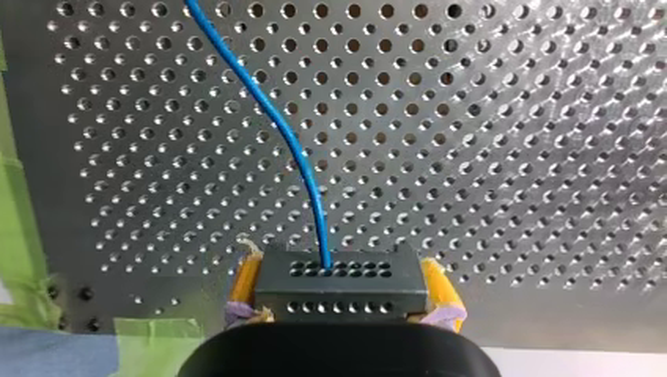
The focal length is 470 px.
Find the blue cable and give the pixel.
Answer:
(291, 148)

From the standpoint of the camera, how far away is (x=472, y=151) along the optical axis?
0.322m

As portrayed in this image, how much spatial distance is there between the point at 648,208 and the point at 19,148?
44.7cm

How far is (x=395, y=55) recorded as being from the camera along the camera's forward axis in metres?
0.299

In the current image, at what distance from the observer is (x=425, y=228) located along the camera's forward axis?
1.144ft

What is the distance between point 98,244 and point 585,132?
0.362m

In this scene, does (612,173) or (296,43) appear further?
(612,173)

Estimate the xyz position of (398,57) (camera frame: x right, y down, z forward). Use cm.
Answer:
(4.0, -9.1, 29.9)

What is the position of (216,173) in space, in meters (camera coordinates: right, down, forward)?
(-0.085, -0.020, 0.338)

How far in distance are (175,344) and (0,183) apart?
18.3cm

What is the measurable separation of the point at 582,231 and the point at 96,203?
358 mm

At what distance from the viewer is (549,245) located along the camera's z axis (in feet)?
1.148

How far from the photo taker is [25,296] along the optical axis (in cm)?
39.4

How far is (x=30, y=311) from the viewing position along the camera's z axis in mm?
401

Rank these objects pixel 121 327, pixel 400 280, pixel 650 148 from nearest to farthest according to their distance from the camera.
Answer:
pixel 400 280 < pixel 650 148 < pixel 121 327

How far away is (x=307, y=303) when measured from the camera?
0.118m

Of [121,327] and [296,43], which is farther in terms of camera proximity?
[121,327]

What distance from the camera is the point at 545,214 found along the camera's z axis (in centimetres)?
34.0
